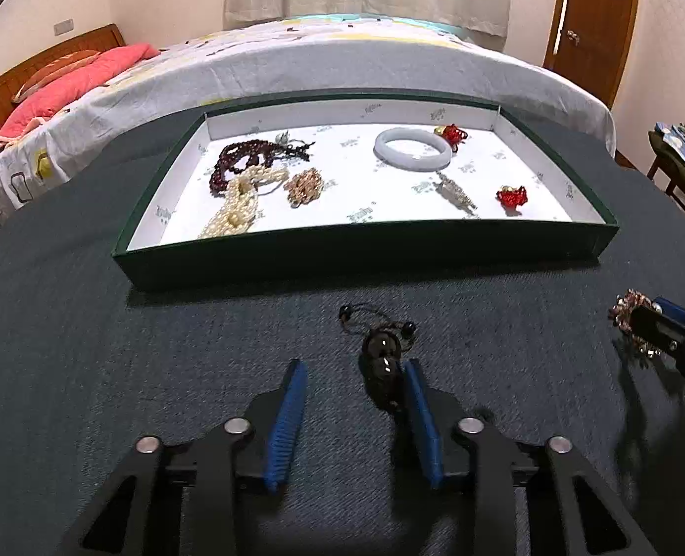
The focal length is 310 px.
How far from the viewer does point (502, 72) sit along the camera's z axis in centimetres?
40.4

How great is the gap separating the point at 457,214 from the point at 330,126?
17.2 cm

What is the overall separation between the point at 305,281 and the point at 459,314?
83mm

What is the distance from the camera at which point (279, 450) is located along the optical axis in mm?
71

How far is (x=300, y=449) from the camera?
109 millimetres

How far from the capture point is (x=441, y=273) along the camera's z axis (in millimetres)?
165

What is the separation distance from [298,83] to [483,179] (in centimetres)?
37.7

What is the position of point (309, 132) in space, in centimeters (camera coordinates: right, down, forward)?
(-3.4, -14.7, 28.1)

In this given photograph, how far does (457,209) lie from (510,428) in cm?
14.8

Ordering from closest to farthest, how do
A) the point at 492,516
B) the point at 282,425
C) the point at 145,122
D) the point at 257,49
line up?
1. the point at 492,516
2. the point at 282,425
3. the point at 257,49
4. the point at 145,122

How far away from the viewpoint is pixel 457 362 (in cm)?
13.2

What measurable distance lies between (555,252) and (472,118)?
0.21m

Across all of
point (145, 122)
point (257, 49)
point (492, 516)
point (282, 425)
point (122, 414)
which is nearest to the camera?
point (492, 516)

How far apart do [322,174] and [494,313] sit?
16.0cm

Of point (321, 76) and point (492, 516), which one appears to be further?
point (321, 76)

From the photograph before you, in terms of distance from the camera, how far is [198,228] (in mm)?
193

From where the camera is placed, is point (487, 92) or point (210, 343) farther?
point (487, 92)

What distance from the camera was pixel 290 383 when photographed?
100 millimetres

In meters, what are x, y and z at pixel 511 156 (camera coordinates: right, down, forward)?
(0.171, -0.128, 0.262)

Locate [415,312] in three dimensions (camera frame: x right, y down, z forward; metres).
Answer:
(0.037, 0.017, 0.150)

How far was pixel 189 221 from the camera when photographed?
0.652 ft

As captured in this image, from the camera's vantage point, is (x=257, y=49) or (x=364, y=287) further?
(x=257, y=49)

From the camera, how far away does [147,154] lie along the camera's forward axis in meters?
0.30
